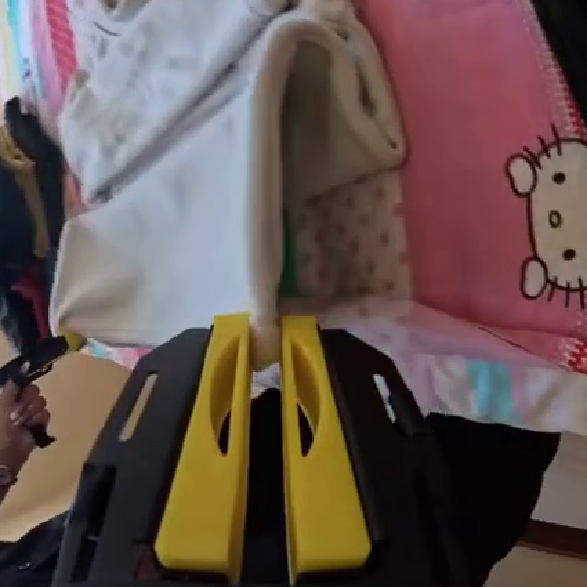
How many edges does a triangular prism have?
Nine edges
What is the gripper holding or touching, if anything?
The edge of a white garment
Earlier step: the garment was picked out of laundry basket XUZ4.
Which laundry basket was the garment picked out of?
The garment was picked out of laundry basket XUZ4.
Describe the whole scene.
A white piece of clothing lies on a pink, patterned fabric with a cartoon cat face on it. A black and yellow gripper is at the garment's edge, and a hand at the left holds another black and yellow tool at its corner. More dark fabric can be seen around the edges.
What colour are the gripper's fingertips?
Yellow
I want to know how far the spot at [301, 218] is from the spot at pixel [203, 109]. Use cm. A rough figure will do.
13
